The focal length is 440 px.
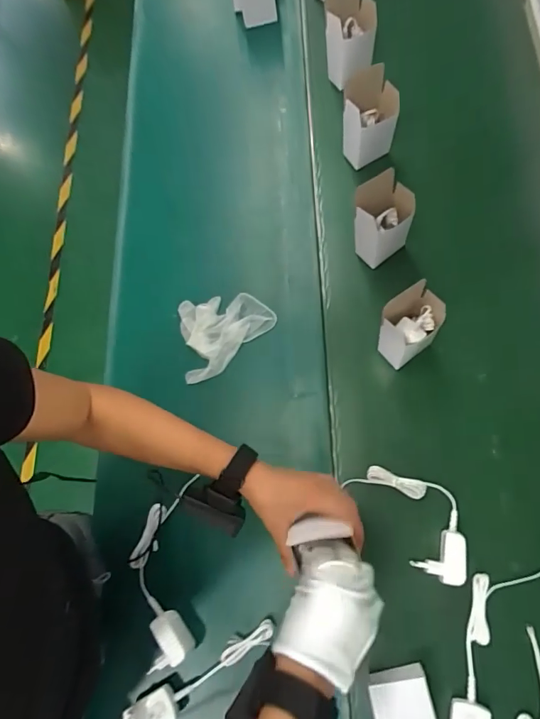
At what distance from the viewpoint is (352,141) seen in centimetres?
72.1

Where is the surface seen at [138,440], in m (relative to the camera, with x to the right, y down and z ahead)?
(-0.139, 0.087, 0.464)

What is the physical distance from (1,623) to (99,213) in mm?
2042

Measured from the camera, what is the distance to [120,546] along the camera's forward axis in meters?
0.650

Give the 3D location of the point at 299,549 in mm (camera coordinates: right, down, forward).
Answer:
(28, 184, 415)

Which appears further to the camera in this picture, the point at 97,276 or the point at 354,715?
the point at 97,276

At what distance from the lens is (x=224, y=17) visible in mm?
1429

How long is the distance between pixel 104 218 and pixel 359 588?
2094mm

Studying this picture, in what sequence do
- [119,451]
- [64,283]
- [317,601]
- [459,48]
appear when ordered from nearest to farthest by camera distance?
[317,601] < [119,451] < [459,48] < [64,283]

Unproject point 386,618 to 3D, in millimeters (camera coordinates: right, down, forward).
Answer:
(148, 329, 540)

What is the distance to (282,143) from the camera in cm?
81.8

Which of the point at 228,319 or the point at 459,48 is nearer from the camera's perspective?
the point at 228,319

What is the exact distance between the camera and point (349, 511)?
0.443 metres

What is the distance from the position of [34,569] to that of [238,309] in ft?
1.467

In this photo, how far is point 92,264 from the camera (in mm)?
2087

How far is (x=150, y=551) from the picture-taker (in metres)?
0.590

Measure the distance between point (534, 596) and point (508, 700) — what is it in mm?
118

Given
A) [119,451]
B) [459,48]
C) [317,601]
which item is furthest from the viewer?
[459,48]

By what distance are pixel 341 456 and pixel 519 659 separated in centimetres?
30.7

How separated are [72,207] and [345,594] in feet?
7.079

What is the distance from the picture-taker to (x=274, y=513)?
0.457 meters

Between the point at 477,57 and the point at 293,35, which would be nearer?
the point at 293,35

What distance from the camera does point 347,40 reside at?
2.469 ft
